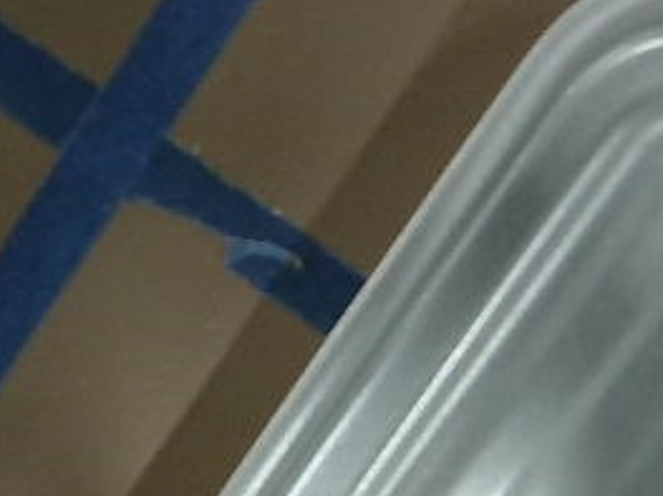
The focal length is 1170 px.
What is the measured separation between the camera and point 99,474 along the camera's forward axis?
0.518 feet

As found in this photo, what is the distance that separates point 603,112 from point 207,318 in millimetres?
57

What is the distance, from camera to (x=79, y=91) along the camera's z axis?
0.493ft

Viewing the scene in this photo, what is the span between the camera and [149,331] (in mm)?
155

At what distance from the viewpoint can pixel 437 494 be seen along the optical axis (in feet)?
0.51

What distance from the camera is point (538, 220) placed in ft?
0.49

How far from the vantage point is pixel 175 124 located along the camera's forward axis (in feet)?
0.49

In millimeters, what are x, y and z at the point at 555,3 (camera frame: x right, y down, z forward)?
(28, -30, 148)

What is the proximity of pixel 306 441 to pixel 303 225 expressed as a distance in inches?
1.14

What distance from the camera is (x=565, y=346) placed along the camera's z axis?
0.15 meters

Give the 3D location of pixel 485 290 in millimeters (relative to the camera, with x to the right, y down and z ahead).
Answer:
(20, 6, 152)

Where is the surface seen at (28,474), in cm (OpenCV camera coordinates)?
(-4.1, 3.1, 15.8)

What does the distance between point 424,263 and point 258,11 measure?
0.125 ft

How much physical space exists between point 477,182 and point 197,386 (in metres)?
0.05

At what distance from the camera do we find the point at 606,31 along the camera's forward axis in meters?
0.14

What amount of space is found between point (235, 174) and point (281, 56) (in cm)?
1.6

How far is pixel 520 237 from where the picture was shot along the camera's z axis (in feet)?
0.49

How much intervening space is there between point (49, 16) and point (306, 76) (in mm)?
33
